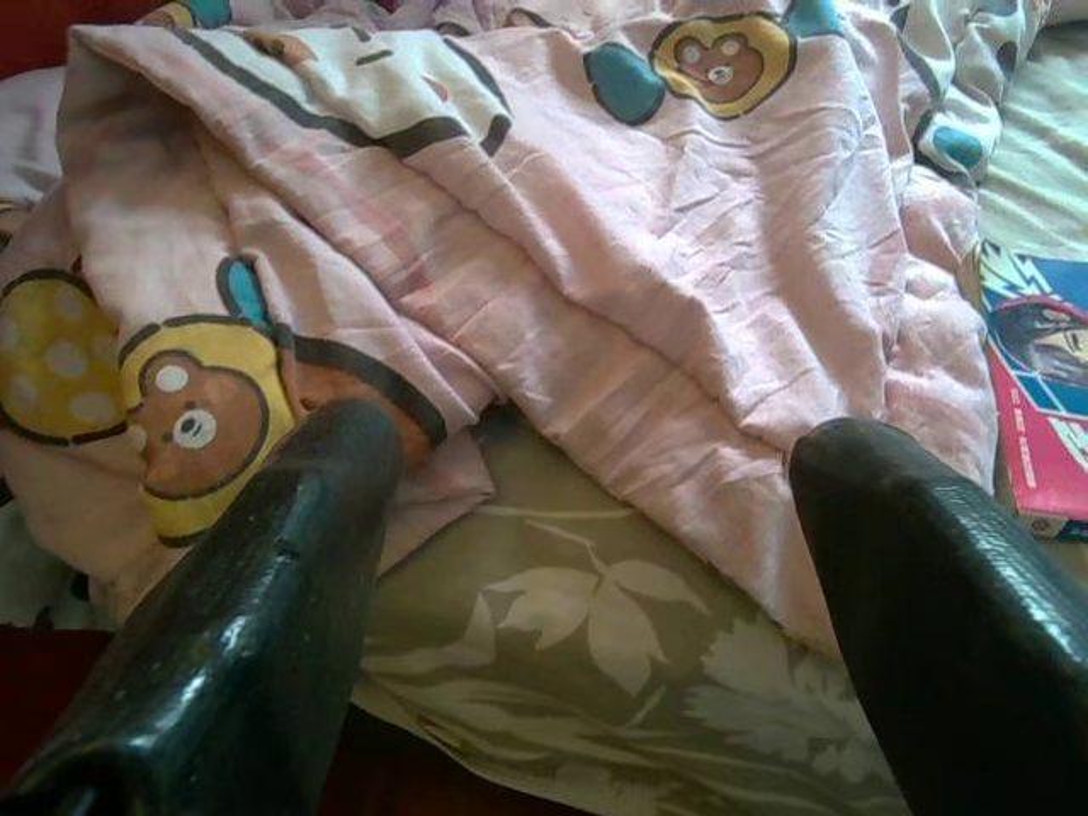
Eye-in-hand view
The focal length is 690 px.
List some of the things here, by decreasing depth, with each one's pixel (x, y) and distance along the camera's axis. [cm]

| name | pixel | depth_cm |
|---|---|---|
| pink cartoon blanket | [685, 240] | 34.2 |
| red and blue book | [1036, 308] | 32.9 |

